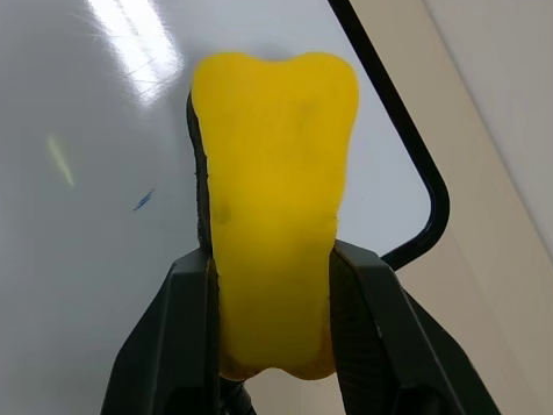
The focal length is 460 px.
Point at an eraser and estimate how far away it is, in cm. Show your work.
Location: (273, 207)
Edges: (275, 61), (275, 367)
Size in pixels = 367 − 61 = 306 px
Real size ≈ 6.4 cm
Depth = focal length × real size ÷ size in pixels = 460 × 6.4 ÷ 306 = 9.6 cm
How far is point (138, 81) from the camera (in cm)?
11.5
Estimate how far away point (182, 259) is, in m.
0.092
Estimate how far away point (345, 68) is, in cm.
9.9
